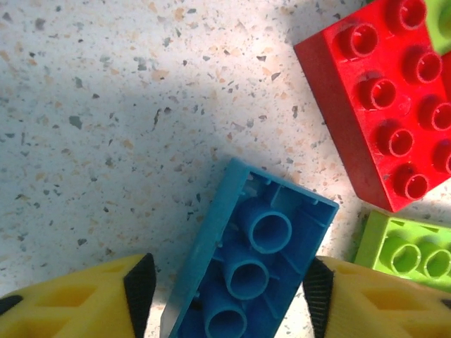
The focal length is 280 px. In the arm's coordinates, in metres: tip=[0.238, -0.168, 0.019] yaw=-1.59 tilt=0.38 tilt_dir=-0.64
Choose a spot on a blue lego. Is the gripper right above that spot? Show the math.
Blue lego: pixel (265, 225)
Going straight down, the gripper lands at: (229, 269)
Offset right in the picture: about 0.012 m
Offset up in the picture: about 0.015 m
Picture right, in the arm's axes = (cos(yaw), sin(yaw)) = (cos(-1.59), sin(-1.59)) = (-0.019, -1.000)
Picture up, in the arm's axes = (-sin(yaw), cos(yaw)) = (1.000, -0.019)
Move = offset right * picture right + offset up * picture up = 0.012 * (-0.019, -1.000) + 0.015 * (1.000, -0.019) = (0.015, -0.012) m
Target = tip + move = (0.238, -0.168) + (0.015, -0.012) = (0.253, -0.180) m
Length of the move = sqrt(0.015^2 + (-0.012)^2) = 0.019 m
Lined up (within 0.02 m)? 0.019 < 0.02, so yes
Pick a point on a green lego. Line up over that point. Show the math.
Green lego: pixel (407, 249)
Going straight down, the gripper lands at: (229, 269)
Offset right in the picture: about 0.072 m
Offset up in the picture: about -0.001 m
Picture right, in the arm's axes = (cos(yaw), sin(yaw)) = (cos(-1.59), sin(-1.59)) = (-0.019, -1.000)
Picture up, in the arm's axes = (-sin(yaw), cos(yaw)) = (1.000, -0.019)
Move = offset right * picture right + offset up * picture up = 0.072 * (-0.019, -1.000) + (-0.001) * (1.000, -0.019) = (-0.002, -0.072) m
Target = tip + move = (0.238, -0.168) + (-0.002, -0.072) = (0.236, -0.240) m
Length of the move = sqrt((-0.002)^2 + (-0.072)^2) = 0.072 m
Lined up to begin with (within 0.02 m)? 0.072 >= 0.02, so no
